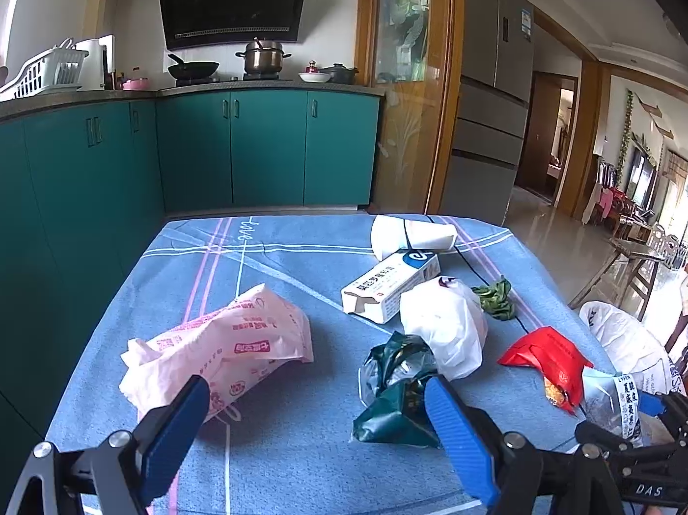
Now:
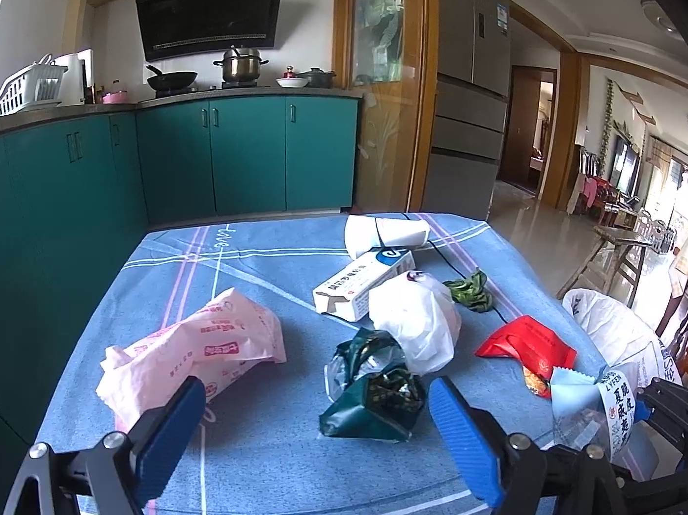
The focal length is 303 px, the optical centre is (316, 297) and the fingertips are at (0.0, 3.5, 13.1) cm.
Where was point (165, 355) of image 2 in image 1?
[196, 352]
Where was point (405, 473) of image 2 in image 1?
[430, 479]
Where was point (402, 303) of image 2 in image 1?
[435, 309]
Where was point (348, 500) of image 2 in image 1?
[375, 504]
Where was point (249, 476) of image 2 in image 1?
[275, 478]
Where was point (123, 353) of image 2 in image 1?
[147, 347]
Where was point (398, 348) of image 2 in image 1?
[430, 354]
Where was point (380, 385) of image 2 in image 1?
[415, 391]
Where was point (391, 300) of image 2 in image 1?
[423, 306]
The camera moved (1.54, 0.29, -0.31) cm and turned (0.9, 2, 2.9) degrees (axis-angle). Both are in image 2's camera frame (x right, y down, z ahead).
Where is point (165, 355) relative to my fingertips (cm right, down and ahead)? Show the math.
In image 1: (196, 352)
Lens distortion: too large to triangulate
Estimated depth ≈ 14.9 cm
Right of the camera ≈ -8.2 cm
Down from the camera ≈ 3.1 cm
Offset = (right, down, depth) − fingertips = (-8.2, 3.1, 14.9) − (0.0, 3.5, 13.1) = (-8.2, -0.4, 1.8) cm
If I closed now, would that point be between the fingertips? no
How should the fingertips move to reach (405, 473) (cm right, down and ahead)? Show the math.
In image 1: (430, 479)
Lens distortion: too large to triangulate
Estimated depth ≈ 14.8 cm
Right of the camera ≈ 5.2 cm
Down from the camera ≈ 10.2 cm
Offset = (right, down, depth) − fingertips = (5.2, 10.2, 14.8) − (0.0, 3.5, 13.1) = (5.2, 6.7, 1.7) cm
If I closed now, would that point be between the fingertips? no
